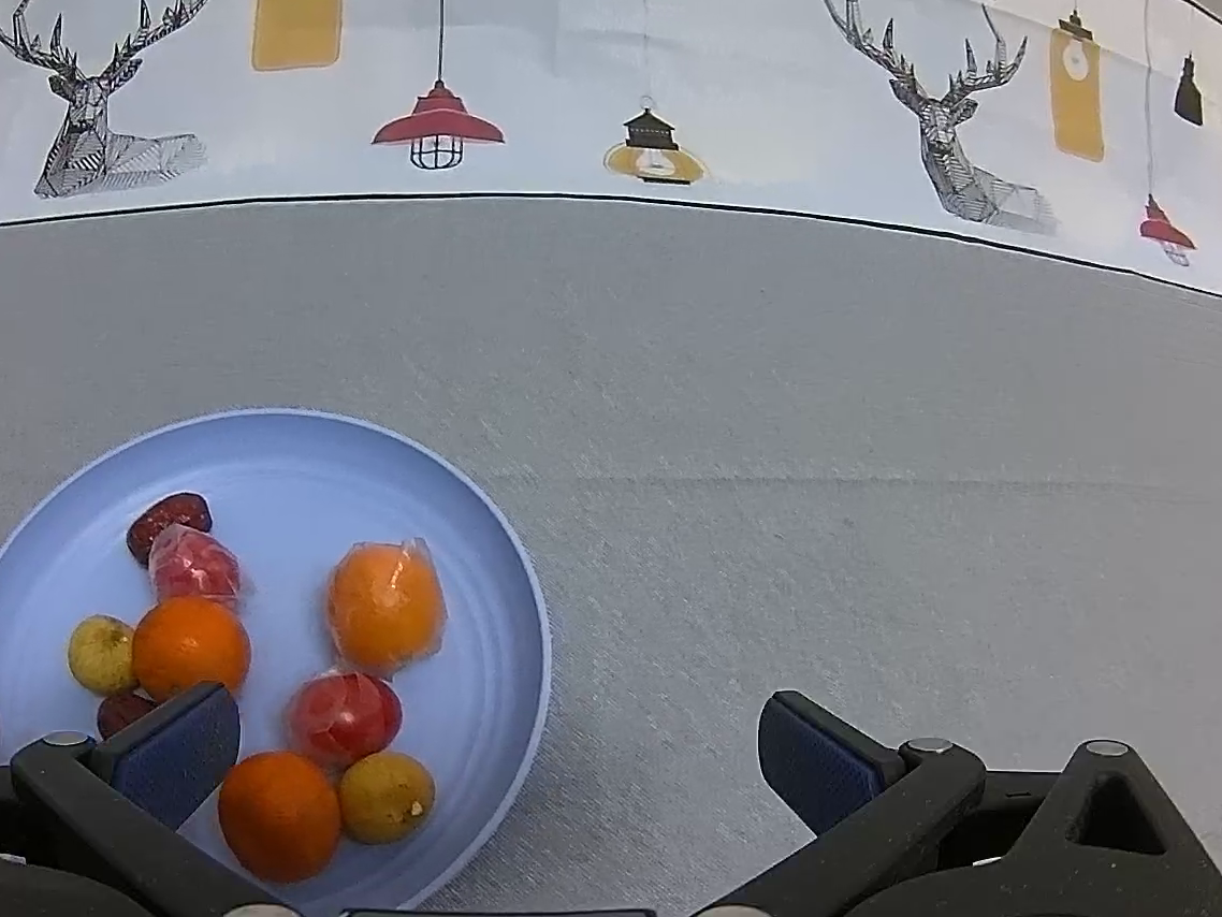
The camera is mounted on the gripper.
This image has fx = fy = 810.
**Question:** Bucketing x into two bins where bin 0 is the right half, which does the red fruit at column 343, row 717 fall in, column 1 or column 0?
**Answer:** Column 1.

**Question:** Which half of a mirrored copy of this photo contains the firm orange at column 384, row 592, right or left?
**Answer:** Right.

